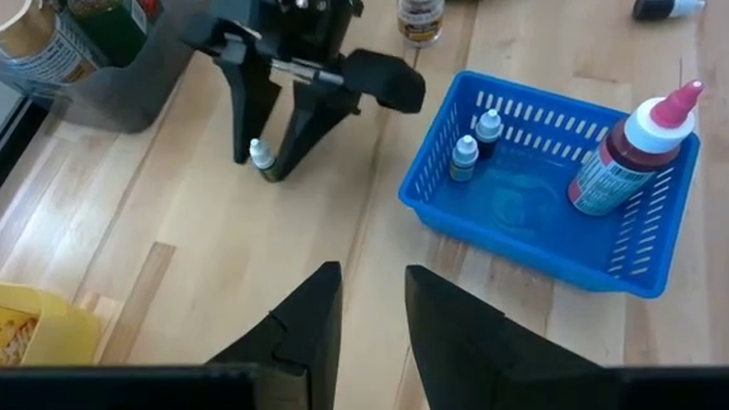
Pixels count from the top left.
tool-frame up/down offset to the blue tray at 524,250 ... 0.05 meters down
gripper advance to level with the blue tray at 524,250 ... 0.12 meters
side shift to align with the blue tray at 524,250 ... 0.10 meters right
